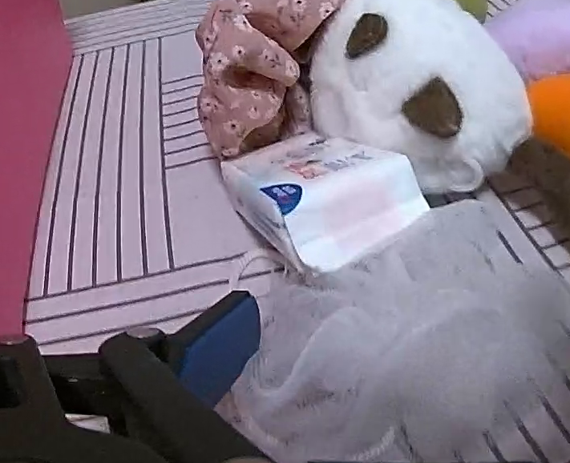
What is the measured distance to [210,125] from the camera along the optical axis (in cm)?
21.0

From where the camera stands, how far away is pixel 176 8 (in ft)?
1.270

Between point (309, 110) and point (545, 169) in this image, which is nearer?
point (545, 169)

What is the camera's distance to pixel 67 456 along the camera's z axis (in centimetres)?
6.8

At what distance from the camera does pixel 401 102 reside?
185mm

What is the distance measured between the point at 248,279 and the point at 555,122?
0.127 metres

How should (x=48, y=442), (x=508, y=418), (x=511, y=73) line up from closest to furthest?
1. (x=48, y=442)
2. (x=508, y=418)
3. (x=511, y=73)

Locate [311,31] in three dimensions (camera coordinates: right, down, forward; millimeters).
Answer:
(8, -72, 207)

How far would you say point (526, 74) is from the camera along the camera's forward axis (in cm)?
22.5

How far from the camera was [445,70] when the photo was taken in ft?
0.600

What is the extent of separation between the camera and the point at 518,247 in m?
0.202

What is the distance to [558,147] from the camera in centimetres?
20.7

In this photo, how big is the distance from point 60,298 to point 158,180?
7.0 centimetres

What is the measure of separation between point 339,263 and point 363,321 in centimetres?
2.2

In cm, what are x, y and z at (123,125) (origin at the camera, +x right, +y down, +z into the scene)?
(-8.2, -5.0, 28.9)

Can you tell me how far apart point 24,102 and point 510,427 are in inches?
9.04

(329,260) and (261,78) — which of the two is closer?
(329,260)

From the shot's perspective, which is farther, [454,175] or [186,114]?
[186,114]

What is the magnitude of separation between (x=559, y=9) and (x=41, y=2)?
26.2 centimetres

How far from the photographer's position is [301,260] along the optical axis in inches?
6.18

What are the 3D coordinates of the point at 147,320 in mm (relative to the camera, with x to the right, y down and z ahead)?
(-47, 31, 199)

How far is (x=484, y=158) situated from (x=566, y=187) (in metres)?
0.032

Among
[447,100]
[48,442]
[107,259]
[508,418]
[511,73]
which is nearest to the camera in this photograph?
[48,442]
